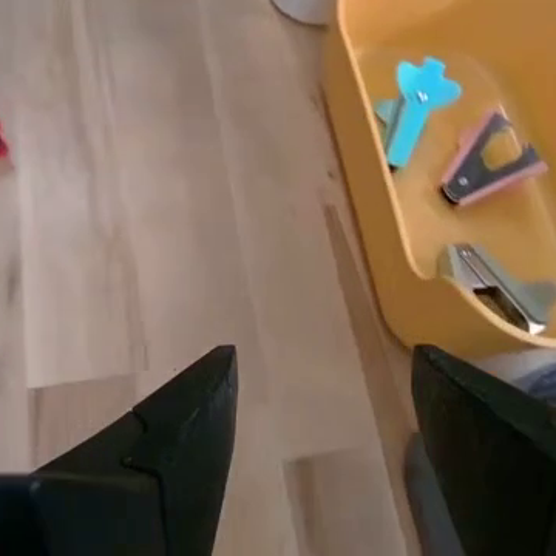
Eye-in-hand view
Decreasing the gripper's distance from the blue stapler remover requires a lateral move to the right.
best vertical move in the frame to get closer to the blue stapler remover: up
